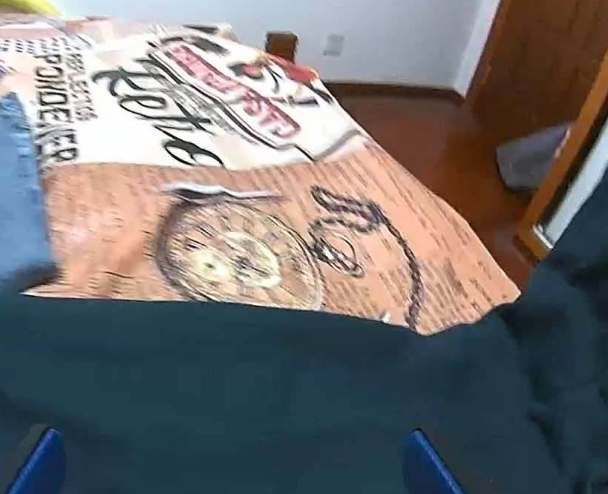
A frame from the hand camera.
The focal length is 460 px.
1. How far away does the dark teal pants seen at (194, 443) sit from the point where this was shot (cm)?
18.7
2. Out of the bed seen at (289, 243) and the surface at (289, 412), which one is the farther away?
bed seen at (289, 243)
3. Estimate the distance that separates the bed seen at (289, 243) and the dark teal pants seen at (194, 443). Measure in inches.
8.5
